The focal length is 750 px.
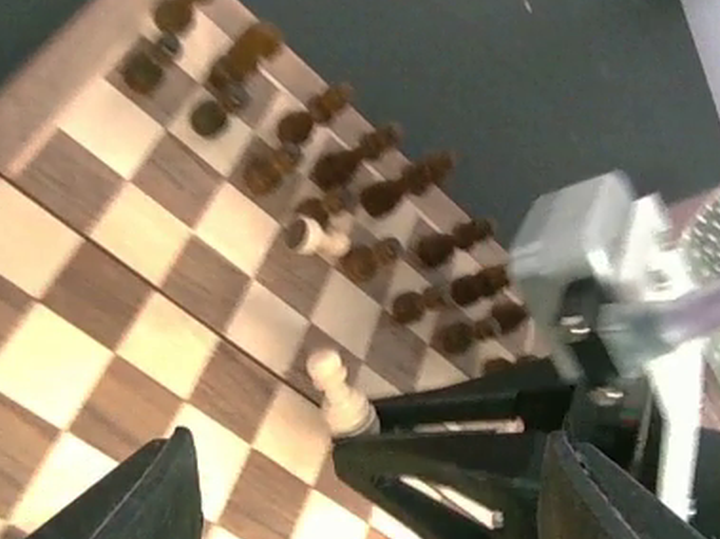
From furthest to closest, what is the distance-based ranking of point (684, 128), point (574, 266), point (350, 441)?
point (684, 128) > point (350, 441) > point (574, 266)

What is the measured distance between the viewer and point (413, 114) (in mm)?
433

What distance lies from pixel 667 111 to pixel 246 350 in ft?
1.763

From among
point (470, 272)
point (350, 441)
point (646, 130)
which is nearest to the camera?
point (350, 441)

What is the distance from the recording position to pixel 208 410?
0.270 m

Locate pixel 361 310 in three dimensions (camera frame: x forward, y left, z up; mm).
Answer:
(331, -1, -18)

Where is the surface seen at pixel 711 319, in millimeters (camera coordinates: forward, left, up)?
(154, -73, -10)

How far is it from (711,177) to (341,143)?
1.573 feet

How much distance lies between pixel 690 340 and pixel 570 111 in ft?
1.410

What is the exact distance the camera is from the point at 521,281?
6.91 inches

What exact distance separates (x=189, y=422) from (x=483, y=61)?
338 mm

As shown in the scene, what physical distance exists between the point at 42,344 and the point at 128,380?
0.030m

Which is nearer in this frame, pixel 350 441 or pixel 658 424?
pixel 658 424

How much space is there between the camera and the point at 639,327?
162 millimetres

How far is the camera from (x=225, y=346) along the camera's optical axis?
11.08 inches

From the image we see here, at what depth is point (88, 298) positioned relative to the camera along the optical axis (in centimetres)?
25.3

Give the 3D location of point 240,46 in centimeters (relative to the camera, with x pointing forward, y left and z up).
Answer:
(29.7, 4.9, 9.1)

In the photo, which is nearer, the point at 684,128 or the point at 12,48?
the point at 12,48

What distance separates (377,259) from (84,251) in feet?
0.392

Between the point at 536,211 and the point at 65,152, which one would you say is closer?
the point at 536,211

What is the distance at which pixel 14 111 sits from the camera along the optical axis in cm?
25.4

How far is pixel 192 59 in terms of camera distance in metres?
0.311

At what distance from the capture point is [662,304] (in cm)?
16.1
